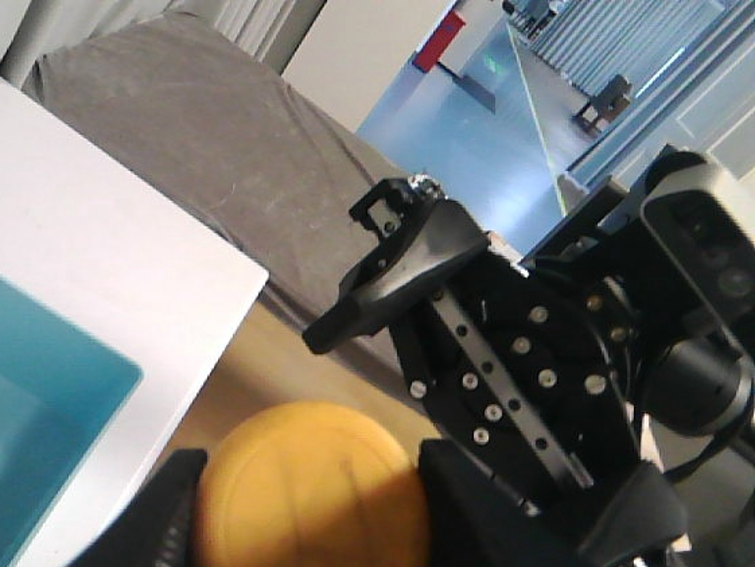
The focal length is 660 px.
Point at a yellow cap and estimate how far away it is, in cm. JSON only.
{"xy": [311, 539], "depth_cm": 9.2}
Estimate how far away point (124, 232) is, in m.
0.846
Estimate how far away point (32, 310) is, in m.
0.566
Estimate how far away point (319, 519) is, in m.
0.093
